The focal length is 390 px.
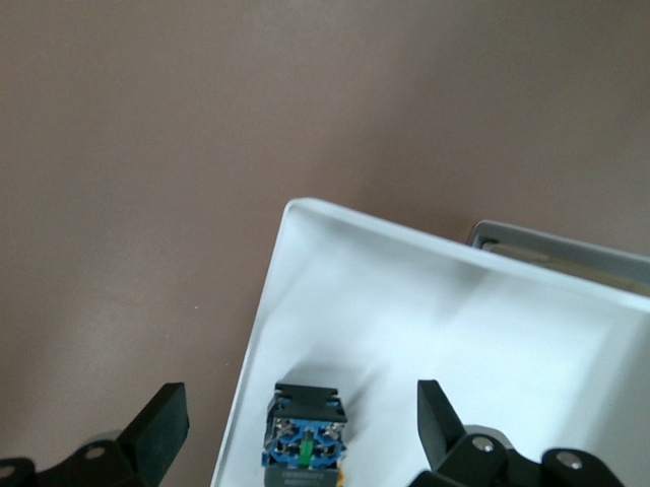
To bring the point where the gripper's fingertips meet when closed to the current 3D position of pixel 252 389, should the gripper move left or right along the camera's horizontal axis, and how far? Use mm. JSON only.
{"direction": "left", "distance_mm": 27}

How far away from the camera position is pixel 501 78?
1.060 ft

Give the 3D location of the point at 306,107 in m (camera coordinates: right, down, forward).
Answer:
(-0.017, -0.109, 0.309)

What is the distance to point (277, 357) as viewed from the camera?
192 mm

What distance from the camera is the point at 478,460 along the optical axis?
3.84 inches

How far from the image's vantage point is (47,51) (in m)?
0.279

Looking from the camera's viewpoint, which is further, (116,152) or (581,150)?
(581,150)

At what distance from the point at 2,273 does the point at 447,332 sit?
0.334 m

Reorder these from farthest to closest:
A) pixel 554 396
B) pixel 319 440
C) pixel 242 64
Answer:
pixel 242 64, pixel 554 396, pixel 319 440

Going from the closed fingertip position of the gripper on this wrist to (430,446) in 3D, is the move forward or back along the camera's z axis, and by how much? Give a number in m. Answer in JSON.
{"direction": "back", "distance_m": 0.034}

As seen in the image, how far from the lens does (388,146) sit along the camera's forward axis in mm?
323

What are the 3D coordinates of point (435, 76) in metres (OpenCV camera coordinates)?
(0.087, -0.136, 0.316)

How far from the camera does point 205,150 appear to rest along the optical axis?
306 millimetres

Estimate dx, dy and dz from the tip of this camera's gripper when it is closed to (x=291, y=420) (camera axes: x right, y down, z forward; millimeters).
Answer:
(-4, 16, 5)

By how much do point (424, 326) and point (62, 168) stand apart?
287 mm

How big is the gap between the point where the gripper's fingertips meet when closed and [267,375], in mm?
36

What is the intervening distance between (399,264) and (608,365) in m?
0.118

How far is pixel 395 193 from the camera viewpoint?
1.089 ft

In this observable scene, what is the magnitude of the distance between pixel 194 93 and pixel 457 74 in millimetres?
209

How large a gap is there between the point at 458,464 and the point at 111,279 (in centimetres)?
30.4

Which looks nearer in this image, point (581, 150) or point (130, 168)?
point (130, 168)

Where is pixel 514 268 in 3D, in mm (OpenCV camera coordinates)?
(65, 8, 136)

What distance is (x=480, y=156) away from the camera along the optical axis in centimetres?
33.5

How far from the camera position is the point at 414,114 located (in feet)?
1.051

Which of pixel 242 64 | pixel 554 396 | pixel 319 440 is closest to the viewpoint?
pixel 319 440

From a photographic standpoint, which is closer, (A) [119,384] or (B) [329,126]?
(B) [329,126]

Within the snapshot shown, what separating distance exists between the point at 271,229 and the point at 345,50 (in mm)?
153
